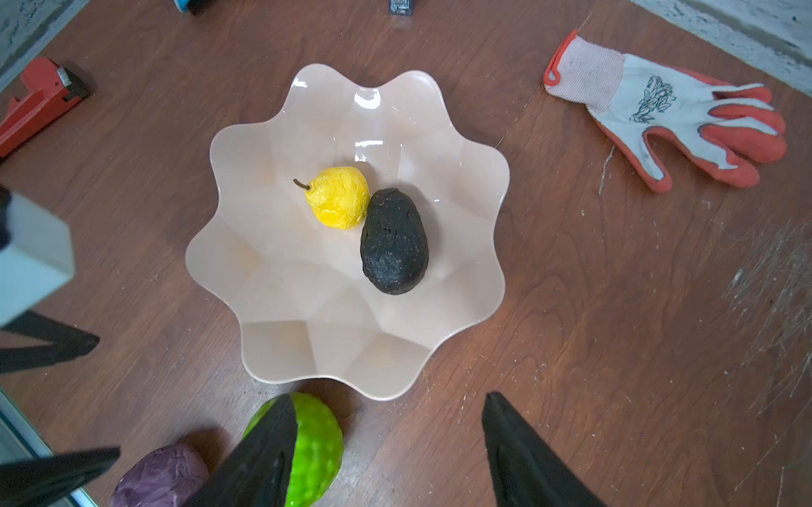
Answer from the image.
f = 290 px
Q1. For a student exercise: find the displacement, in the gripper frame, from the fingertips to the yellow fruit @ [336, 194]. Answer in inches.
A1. 1.7 inches to the left / 0.6 inches up / 6.8 inches forward.

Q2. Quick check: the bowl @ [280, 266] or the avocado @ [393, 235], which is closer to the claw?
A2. The avocado.

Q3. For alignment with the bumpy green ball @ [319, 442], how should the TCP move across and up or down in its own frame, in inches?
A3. 1.9 inches to the left / 4.9 inches down.

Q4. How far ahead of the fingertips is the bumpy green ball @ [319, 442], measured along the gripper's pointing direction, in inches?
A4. 2.5 inches.

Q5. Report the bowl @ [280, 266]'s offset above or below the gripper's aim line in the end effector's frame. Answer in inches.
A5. 1.9 inches down.

